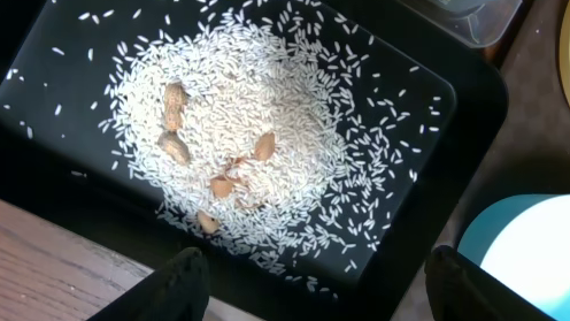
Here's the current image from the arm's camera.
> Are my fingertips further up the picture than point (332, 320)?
yes
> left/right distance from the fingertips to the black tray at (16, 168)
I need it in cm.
left 16.8
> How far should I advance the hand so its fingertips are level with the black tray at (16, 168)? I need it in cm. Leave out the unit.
10.9
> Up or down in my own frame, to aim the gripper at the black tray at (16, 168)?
down
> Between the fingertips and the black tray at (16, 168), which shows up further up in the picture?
the black tray at (16, 168)
